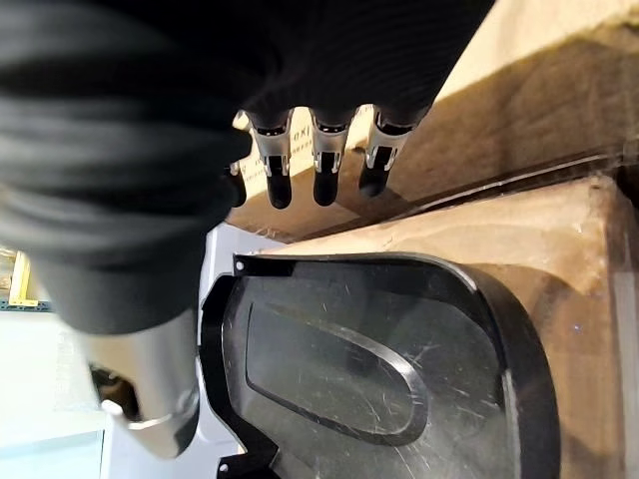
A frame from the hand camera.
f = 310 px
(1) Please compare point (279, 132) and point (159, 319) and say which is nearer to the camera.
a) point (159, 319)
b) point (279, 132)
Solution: a)
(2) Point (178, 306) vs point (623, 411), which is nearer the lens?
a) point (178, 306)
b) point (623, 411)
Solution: a)
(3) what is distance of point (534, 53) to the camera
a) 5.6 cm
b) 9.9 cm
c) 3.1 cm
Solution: b)
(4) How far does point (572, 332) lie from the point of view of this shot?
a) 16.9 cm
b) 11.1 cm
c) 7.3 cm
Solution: b)
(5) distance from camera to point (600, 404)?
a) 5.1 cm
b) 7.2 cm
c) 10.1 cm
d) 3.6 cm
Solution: c)
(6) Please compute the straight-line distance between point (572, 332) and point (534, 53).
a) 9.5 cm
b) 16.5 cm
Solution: a)
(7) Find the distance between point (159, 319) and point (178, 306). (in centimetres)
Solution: 0.4 cm.
